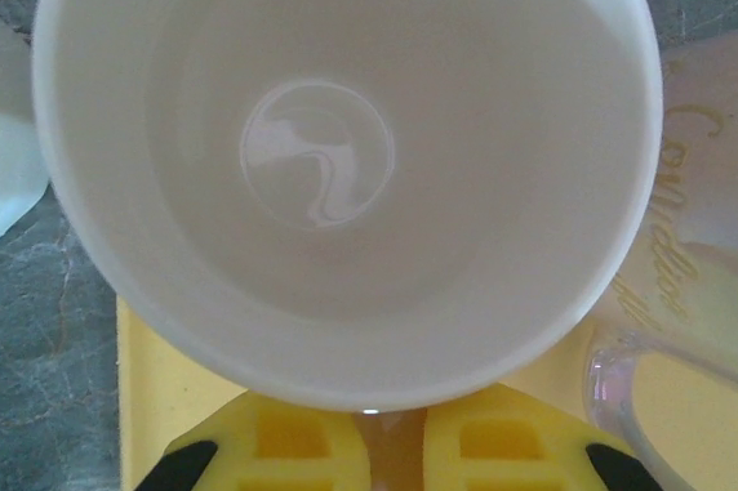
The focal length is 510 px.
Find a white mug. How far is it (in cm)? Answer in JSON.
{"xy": [351, 125], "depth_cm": 13.3}
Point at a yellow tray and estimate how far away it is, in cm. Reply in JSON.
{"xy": [721, 440], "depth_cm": 21.2}
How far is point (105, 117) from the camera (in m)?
0.067
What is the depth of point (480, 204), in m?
0.104
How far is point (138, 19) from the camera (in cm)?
7.4
